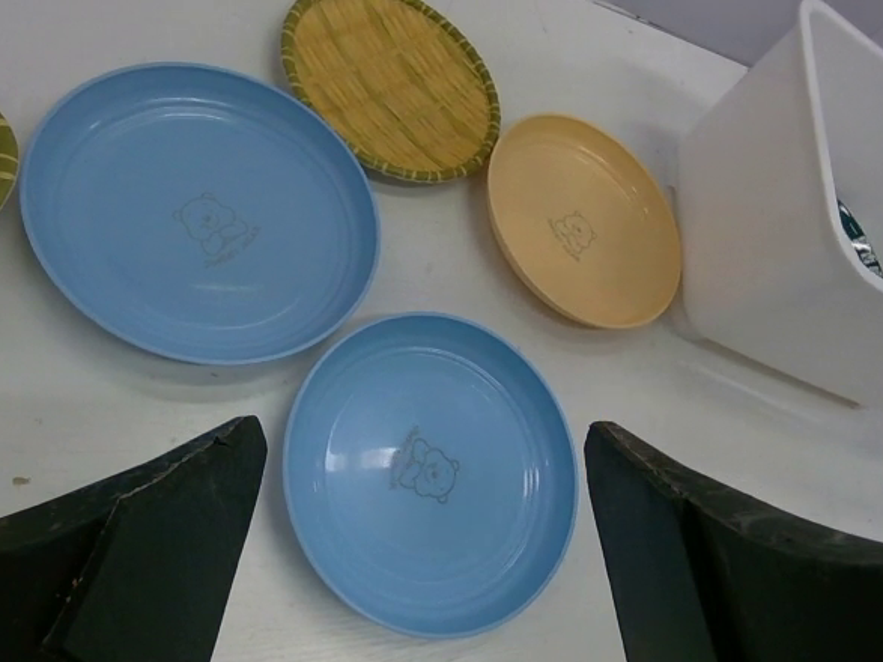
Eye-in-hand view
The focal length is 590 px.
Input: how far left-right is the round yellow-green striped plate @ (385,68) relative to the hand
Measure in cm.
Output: The side-to-side move that centers the gripper on the round yellow-green striped plate @ (385,68) is 4.2 centimeters to the left.
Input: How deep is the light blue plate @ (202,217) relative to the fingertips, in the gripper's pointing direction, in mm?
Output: The light blue plate @ (202,217) lies ahead of the gripper tips, along the gripper axis, by 217 millimeters.
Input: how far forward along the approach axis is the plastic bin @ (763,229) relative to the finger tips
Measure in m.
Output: Measured along the approach axis, the fingertips are short of the plastic bin @ (763,229) by 0.279 meters.
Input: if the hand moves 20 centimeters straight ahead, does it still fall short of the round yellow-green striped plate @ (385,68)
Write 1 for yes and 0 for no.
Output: 1
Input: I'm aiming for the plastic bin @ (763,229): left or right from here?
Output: The side of the gripper that the plastic bin @ (763,229) is on is the right.
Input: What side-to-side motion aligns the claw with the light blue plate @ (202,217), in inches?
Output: The TCP must translate sideways to align with the light blue plate @ (202,217), by 5.7 inches to the left.
